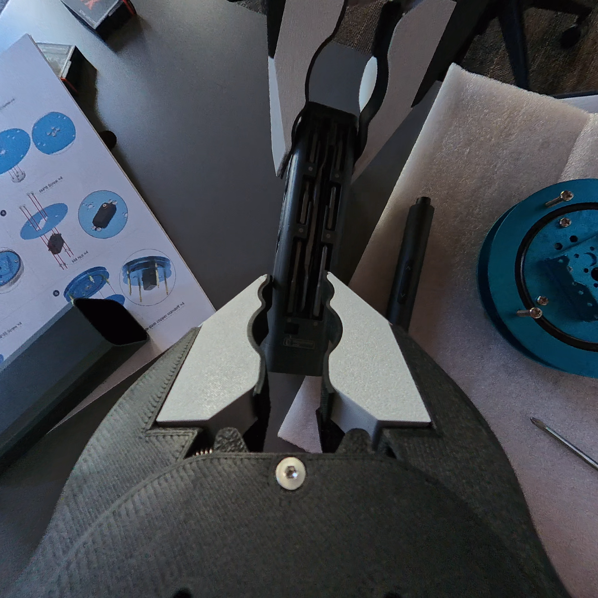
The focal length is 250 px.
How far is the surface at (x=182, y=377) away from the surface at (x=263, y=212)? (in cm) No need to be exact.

Approx. 16 cm

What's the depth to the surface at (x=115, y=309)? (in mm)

Approx. 190 mm

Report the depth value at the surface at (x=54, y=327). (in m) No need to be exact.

Approx. 0.16 m

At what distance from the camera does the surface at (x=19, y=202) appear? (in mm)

Approx. 207 mm

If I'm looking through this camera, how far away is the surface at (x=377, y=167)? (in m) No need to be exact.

Approx. 0.20 m

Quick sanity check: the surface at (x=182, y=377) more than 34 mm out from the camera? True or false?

True

